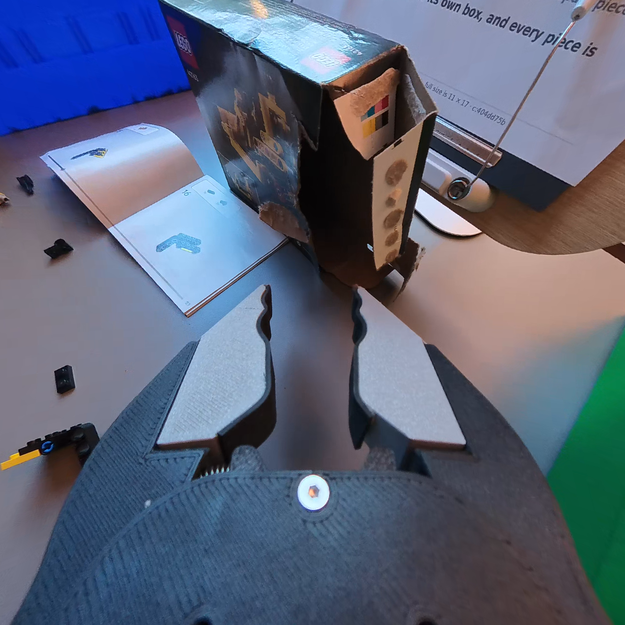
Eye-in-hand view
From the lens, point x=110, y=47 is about 11.0 in away.
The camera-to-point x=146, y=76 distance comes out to 12.3 in.
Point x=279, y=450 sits 5.8 in from the camera.
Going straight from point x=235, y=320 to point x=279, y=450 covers 3.4 in.
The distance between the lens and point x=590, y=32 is 4.4 in.
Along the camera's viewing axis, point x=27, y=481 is 5.5 in out.
